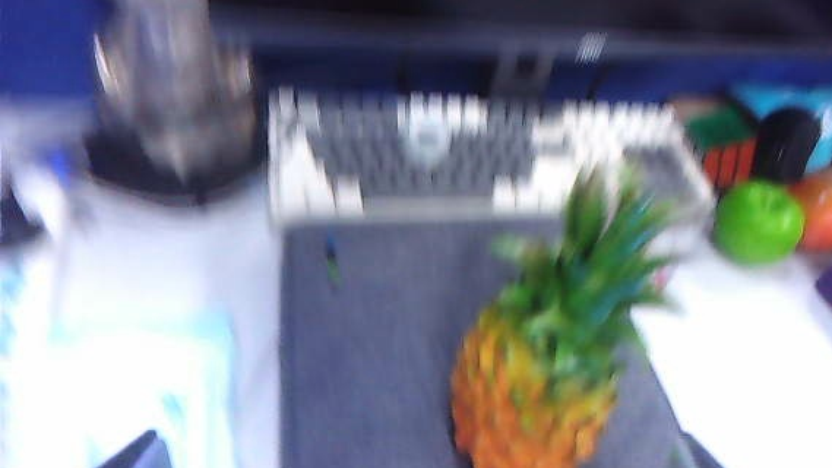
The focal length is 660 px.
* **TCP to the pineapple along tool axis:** 20 cm.
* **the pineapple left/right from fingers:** 4 cm right.
